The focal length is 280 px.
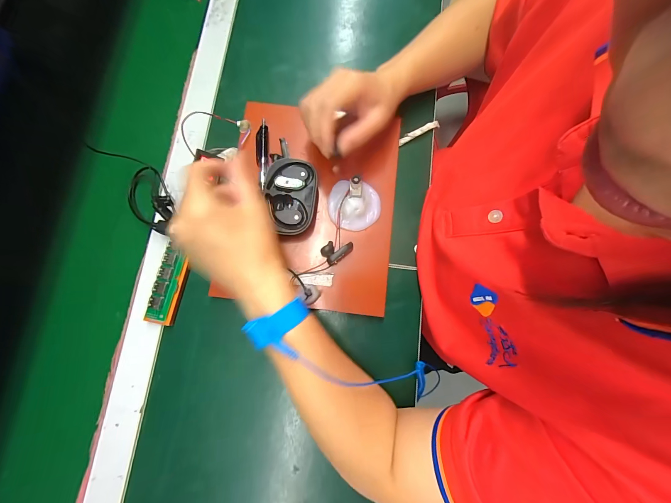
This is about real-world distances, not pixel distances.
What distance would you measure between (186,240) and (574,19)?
33.8cm

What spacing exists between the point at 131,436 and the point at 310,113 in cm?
38.9

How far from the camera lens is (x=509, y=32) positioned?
29.4 centimetres

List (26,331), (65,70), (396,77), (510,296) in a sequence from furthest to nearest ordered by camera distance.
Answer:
(65,70) → (26,331) → (396,77) → (510,296)

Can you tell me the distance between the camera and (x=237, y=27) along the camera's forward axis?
39.7cm

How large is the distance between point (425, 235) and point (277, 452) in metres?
0.290

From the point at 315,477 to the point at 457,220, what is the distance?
1.013 ft

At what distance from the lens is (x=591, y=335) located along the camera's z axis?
16.9 cm

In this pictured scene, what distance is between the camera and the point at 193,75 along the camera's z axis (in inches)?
14.84

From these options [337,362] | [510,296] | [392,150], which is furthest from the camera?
[392,150]

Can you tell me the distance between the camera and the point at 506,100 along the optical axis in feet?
0.825

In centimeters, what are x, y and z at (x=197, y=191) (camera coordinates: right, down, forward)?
(-11.1, -4.8, 22.7)

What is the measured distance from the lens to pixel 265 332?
0.753 feet

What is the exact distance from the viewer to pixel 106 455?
30.4cm

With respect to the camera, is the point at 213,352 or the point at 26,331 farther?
the point at 26,331

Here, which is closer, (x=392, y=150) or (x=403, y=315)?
(x=403, y=315)

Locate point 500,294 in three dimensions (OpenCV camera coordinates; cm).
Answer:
(12.8, 3.4, 22.1)

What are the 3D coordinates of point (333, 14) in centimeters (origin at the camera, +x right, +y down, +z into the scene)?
(-0.3, -34.0, 40.7)

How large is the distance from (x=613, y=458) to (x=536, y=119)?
0.227m

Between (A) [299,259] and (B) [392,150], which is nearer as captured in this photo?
(A) [299,259]

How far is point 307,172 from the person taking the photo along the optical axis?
32.4 cm

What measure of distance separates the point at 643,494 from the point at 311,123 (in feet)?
1.053

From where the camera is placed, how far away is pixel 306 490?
0.987ft
